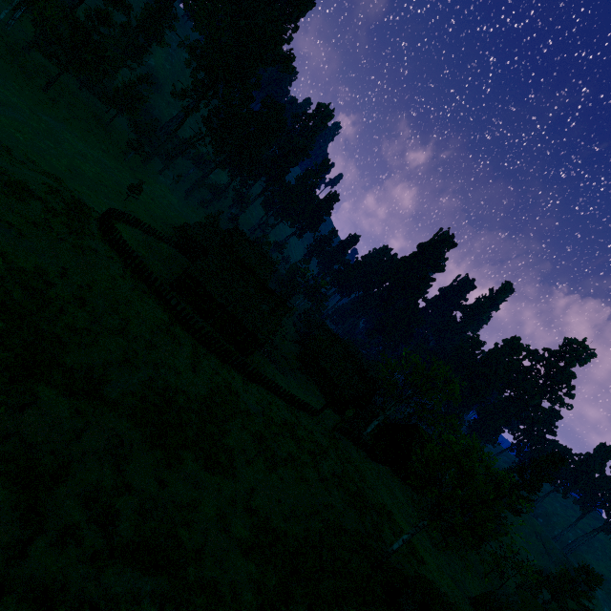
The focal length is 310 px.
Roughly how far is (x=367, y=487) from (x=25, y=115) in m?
55.2

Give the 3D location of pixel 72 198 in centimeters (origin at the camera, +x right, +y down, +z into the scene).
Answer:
(-1947, -896, 2548)

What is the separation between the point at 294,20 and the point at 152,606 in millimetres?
99643

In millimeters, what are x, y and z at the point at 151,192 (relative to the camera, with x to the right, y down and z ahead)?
(-27190, -19951, 53875)

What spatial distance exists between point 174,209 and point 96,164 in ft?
53.9

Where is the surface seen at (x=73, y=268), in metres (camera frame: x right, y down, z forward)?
(-13.83, -2.19, 18.17)

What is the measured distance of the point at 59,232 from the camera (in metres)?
19.2

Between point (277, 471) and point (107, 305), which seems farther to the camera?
point (277, 471)

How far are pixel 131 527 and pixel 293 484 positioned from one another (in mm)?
12582

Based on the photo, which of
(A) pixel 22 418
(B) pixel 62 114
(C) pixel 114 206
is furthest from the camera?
(B) pixel 62 114

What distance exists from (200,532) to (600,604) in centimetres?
11937

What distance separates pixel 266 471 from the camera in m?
20.2

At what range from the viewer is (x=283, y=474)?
21.4 m

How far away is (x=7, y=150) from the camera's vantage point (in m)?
24.6

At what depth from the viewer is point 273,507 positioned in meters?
17.9

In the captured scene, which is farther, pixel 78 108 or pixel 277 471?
pixel 78 108

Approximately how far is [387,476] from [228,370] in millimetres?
33376

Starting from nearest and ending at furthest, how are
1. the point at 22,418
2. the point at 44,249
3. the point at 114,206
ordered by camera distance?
1. the point at 22,418
2. the point at 44,249
3. the point at 114,206

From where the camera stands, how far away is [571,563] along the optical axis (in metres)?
79.0

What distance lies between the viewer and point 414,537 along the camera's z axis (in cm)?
3262

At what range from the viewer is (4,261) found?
15.0 m

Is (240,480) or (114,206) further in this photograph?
(114,206)

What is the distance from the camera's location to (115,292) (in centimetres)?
1939
